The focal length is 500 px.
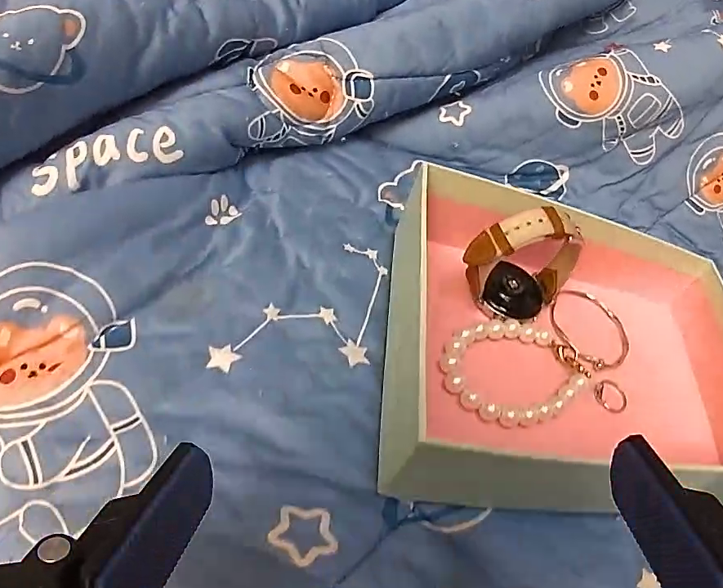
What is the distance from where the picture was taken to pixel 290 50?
10.52 inches

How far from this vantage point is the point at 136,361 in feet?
0.56

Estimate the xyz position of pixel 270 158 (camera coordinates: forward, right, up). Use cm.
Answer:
(27.0, -5.2, 7.5)

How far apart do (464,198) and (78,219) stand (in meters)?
0.18

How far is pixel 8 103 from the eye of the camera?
0.508ft

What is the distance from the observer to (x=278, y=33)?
257mm

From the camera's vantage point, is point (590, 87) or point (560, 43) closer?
point (590, 87)

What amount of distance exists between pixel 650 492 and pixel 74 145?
0.24 m

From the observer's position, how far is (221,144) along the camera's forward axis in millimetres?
230

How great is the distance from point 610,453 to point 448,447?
4.57 inches

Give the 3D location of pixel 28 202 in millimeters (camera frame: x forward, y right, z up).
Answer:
(175, -142, 38)

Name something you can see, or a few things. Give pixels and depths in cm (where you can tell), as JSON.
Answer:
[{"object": "beige strap", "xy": [515, 259]}, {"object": "pearl bracelet", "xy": [500, 378]}, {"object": "thin silver bangle", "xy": [589, 333]}, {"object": "small ring", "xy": [613, 397]}, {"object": "quilt", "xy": [127, 239], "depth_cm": 19.3}]

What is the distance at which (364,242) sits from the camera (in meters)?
0.25

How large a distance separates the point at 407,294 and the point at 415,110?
172 mm

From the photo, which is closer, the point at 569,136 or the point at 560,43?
the point at 569,136

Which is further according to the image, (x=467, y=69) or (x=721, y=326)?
(x=467, y=69)

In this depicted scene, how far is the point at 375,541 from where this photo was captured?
158mm

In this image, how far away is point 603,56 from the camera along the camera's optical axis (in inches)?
11.71
